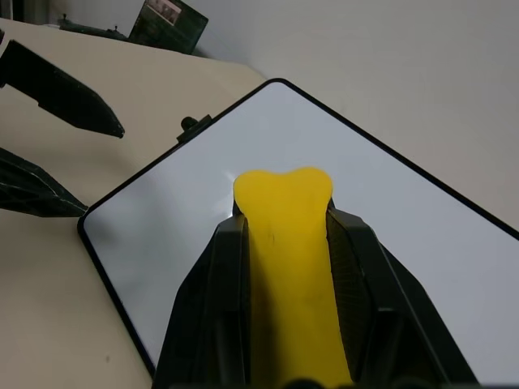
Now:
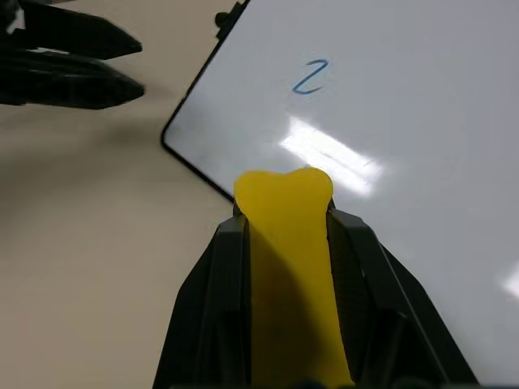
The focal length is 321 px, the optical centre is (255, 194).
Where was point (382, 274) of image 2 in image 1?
on the gripper
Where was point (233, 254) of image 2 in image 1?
on the gripper
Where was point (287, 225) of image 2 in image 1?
moved
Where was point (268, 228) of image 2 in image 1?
moved
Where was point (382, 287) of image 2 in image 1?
on the gripper
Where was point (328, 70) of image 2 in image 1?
hidden
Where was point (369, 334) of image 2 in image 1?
on the gripper
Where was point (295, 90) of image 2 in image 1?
hidden
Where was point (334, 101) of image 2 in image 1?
hidden
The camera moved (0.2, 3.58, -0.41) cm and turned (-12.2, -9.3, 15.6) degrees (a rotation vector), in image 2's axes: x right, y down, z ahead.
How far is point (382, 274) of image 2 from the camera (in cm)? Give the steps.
Match in image 1: it moves with the camera, so can't triangulate
Depth by eye ~ 6.7 cm
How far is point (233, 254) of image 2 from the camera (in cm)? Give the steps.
Match in image 1: it moves with the camera, so can't triangulate
Depth by eye ~ 7.5 cm
